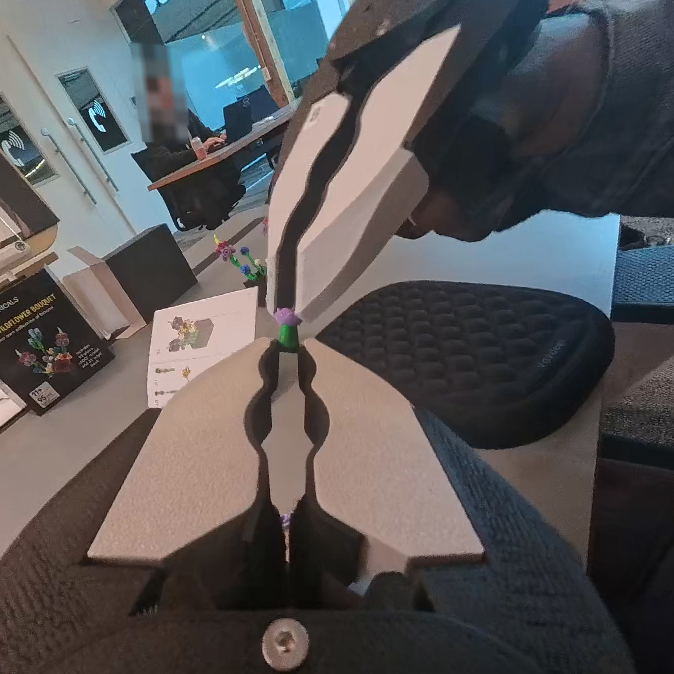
The offset in depth of the surface at (56, 37) relative to the surface at (611, 475) is 395.7 cm.
Of the part-built bouquet seen at (248, 272) and the surface at (619, 657), the camera is closer to the surface at (619, 657).
The camera is separated from the surface at (661, 224) by 155.0 cm.
The image puts the surface at (358, 380) at a depth of 10.5 cm.
The range from the camera to the surface at (52, 200) is 420.5 cm.
The surface at (384, 504) lies at roughly 7.1 cm from the camera.
